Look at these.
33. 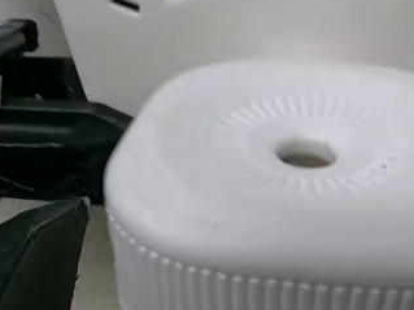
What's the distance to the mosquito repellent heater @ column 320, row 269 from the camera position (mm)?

Around 59 mm.

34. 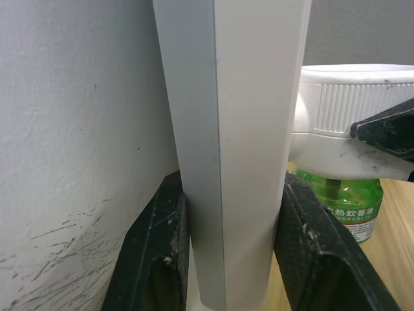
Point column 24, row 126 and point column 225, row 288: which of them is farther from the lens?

Point column 225, row 288.

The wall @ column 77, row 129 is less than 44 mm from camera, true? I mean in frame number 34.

No.

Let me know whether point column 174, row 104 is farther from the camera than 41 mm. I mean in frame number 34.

Yes.

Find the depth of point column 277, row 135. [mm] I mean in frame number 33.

Around 79 mm.

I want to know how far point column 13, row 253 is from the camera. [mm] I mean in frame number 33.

Around 72 mm.

